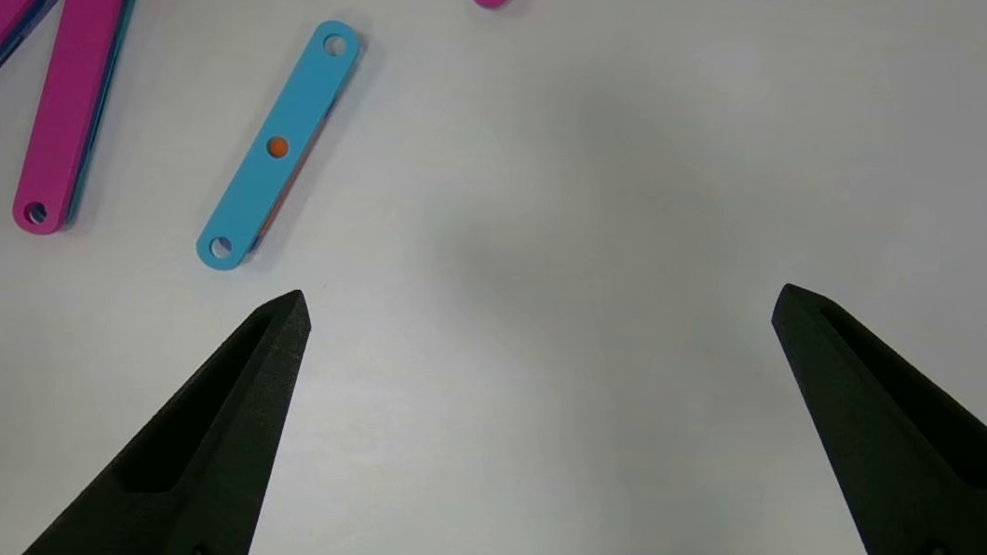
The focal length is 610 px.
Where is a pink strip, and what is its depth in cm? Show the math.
Location: (95, 20)
Edges: (40, 102), (94, 116)
Apparent size = √((94 − 40)² + (116 − 102)²) = 56 px
Physical size ≈ 2.3 cm
Distance = focal length × physical size ÷ apparent size = 610 × 2.3 ÷ 56 = 25.1 cm
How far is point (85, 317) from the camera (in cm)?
27.3
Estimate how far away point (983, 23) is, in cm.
29.5
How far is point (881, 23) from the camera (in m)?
0.29
